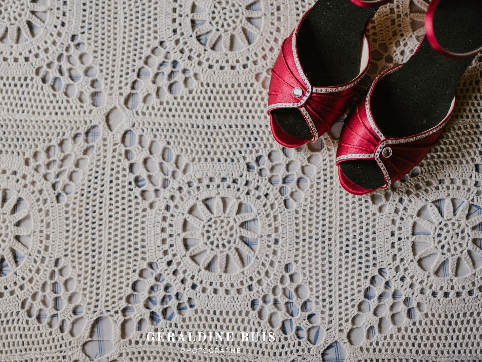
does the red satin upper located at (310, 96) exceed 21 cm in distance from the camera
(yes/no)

yes

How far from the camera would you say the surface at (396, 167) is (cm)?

42.4 cm

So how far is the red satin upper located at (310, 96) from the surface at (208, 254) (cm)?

18.2 cm

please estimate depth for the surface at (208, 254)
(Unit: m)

0.452 m

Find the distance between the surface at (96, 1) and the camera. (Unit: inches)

18.4 in

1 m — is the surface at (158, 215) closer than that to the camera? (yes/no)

yes

